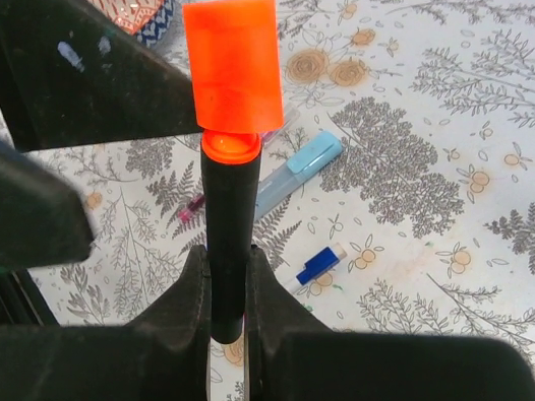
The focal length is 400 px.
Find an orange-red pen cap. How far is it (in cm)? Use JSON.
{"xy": [231, 31], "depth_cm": 8.7}
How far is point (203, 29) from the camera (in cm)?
8.8
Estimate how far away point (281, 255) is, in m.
0.316
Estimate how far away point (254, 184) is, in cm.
10.8
